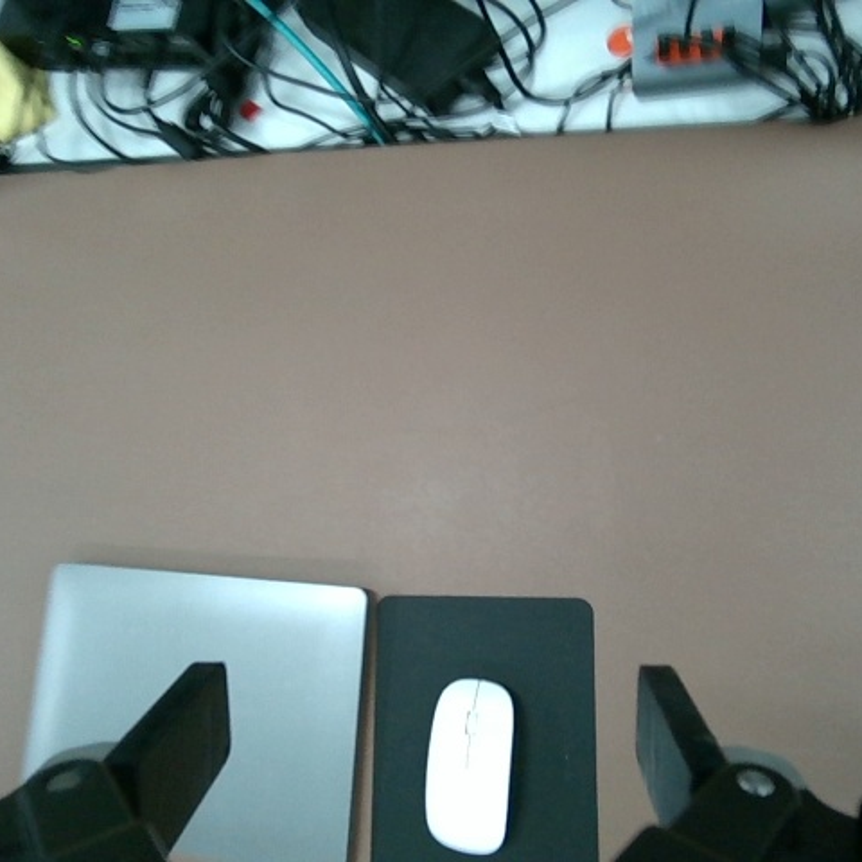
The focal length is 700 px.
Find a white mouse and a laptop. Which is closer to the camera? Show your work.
White mouse: at (473, 728), depth ≈ 47.2 cm
Laptop: at (124, 629), depth ≈ 57.8 cm
Comparison: 47.2 < 57.8
Closer to the camera: white mouse
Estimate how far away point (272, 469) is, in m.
0.57
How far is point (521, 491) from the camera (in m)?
0.52
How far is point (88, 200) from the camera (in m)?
0.68
